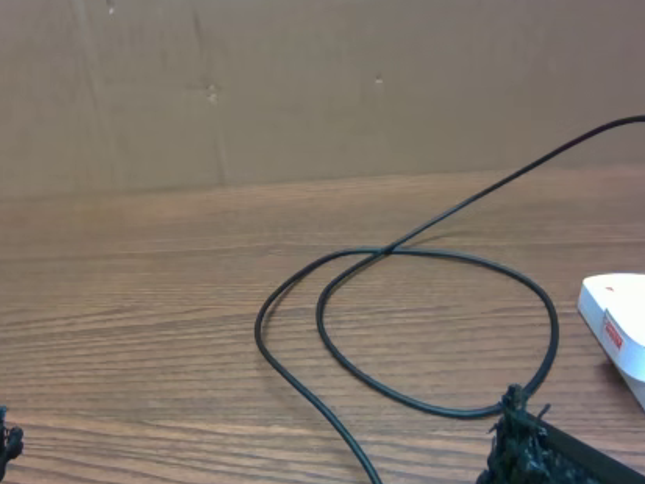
Operator: I need the depth offset of the spot at (570, 266) relative to the spot at (67, 384), please.
[a] 0.6in
[b] 1.1in
[c] 3.8in
[d] 2.1in
Robot: c
Operator: The spot at (439, 188) — depth?
[a] 81.3in
[b] 43.4in
[c] 152.3in
[d] 23.2in
Robot: d
Operator: Does the spot at (71, 325) lie beyond 8.8in of the camera?
[a] No
[b] Yes
Robot: b
Operator: Depth reading at the spot at (627, 255)?
[a] 6.6in
[b] 17.8in
[c] 10.8in
Robot: b
Operator: What is the distance between the camera and the spot at (425, 116)?
[a] 23.5in
[b] 34.7in
[c] 51.2in
[d] 75.6in
Robot: a
Operator: Along the viewing direction, how far away is the spot at (630, 398)?
[a] 12.7in
[b] 44.7in
[c] 23.9in
Robot: a
